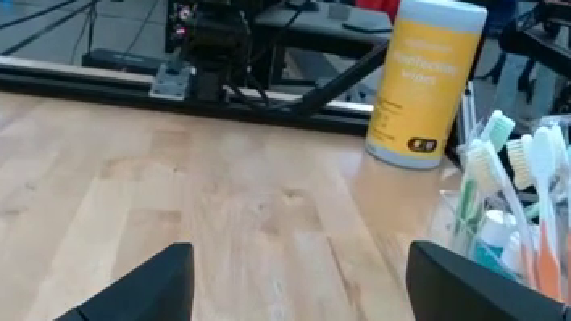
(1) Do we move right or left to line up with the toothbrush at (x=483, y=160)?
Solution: right
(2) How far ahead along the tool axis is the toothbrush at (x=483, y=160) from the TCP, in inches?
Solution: approx. 8.1 in
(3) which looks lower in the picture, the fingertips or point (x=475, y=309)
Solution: point (x=475, y=309)
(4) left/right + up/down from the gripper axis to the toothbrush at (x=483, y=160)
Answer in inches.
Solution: 5.2 in to the right, 1.9 in down
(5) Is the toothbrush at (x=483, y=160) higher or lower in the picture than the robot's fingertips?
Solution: higher
